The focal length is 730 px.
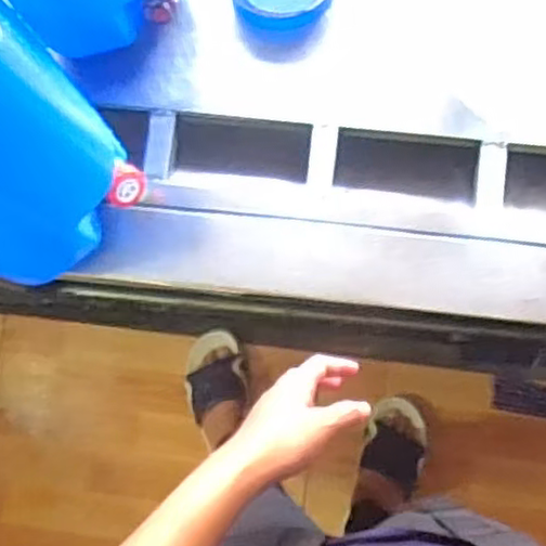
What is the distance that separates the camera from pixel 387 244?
736mm

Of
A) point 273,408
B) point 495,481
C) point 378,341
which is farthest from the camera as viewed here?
point 378,341

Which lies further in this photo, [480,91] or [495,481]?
[495,481]

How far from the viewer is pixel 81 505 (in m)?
1.260

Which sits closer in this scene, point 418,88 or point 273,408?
point 273,408

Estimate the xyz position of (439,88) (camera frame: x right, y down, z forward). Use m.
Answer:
(0.173, -0.192, 0.753)

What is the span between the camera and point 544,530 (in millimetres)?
1245

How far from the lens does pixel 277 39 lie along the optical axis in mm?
769

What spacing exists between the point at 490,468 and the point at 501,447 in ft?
0.132

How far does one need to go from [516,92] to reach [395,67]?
0.414 feet

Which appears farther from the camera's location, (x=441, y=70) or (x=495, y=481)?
(x=495, y=481)

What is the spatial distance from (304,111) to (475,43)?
0.187m

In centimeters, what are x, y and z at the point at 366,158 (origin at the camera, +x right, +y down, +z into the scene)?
(10.5, -12.7, 81.0)

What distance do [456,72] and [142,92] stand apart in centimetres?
32.6

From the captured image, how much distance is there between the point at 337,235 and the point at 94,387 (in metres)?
0.729

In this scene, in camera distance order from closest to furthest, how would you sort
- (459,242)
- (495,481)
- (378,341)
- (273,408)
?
(273,408), (459,242), (495,481), (378,341)

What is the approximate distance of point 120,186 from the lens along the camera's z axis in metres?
0.697

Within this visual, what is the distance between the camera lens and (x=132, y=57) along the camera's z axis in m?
0.764

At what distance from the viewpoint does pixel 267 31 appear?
2.524ft

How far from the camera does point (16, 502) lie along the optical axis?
1308mm

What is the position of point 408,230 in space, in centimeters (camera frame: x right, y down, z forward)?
(13.8, -4.4, 73.8)

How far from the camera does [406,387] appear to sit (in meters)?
1.290

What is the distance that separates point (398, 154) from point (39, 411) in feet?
2.817
